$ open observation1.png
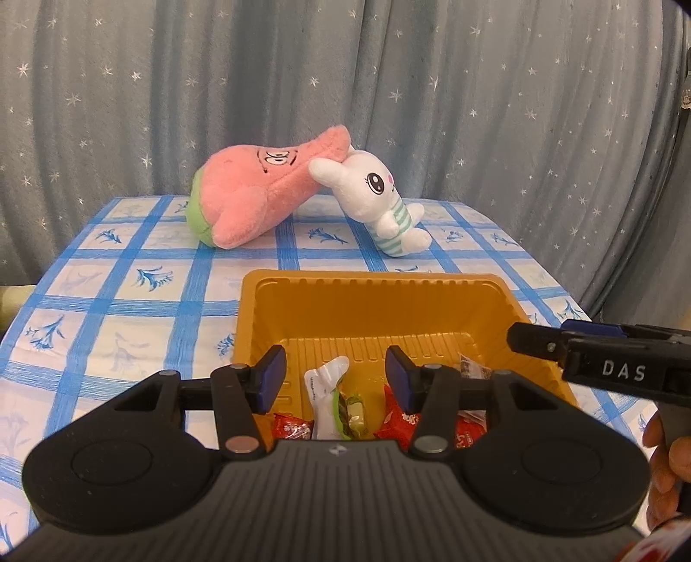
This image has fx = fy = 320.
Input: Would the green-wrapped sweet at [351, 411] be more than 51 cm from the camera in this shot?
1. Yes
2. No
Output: 2.
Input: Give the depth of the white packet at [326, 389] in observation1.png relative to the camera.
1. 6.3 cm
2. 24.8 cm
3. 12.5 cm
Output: 2.
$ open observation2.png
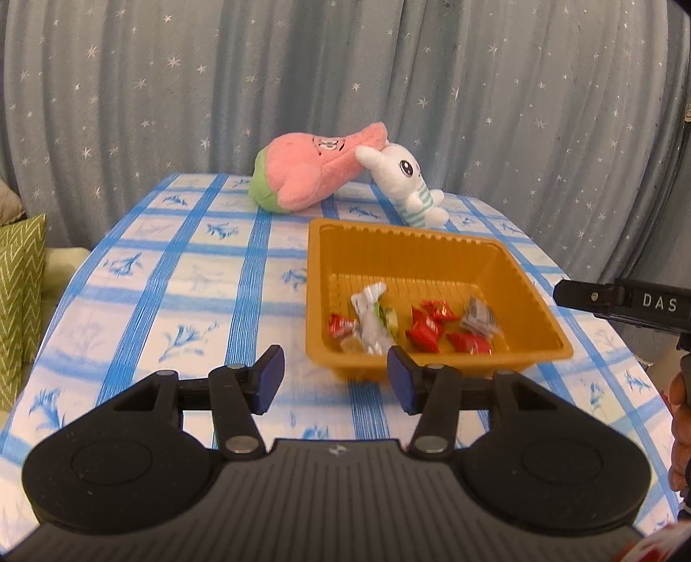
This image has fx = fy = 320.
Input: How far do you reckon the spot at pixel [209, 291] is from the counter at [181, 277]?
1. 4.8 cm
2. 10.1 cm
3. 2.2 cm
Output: 1.
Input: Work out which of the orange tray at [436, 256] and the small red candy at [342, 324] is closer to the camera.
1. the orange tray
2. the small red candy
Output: 2.
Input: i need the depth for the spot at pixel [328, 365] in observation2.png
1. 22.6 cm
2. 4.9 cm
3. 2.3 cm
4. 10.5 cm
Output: 1.
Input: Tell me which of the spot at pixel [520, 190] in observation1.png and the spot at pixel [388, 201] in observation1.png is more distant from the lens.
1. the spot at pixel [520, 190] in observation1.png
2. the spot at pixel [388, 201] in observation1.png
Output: 1.
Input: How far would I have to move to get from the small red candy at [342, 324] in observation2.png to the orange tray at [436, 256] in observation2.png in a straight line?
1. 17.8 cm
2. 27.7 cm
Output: 1.
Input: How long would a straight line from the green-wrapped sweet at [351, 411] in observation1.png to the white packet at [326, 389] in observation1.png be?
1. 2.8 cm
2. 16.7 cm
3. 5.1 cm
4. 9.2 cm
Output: 1.
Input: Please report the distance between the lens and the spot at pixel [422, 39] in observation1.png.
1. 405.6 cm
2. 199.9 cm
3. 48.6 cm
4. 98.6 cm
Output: 3.
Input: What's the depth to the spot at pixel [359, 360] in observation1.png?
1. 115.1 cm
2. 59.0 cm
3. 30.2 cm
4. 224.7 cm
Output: 3.
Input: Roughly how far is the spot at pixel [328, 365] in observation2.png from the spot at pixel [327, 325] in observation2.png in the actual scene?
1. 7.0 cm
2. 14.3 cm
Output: 1.
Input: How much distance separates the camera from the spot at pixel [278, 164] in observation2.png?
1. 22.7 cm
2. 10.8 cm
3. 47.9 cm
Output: 3.
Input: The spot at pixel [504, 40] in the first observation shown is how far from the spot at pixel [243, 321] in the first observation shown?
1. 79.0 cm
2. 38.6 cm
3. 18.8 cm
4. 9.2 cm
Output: 1.
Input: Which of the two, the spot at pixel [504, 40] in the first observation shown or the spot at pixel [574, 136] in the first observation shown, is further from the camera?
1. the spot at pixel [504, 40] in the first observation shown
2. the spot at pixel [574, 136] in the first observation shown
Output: 2.
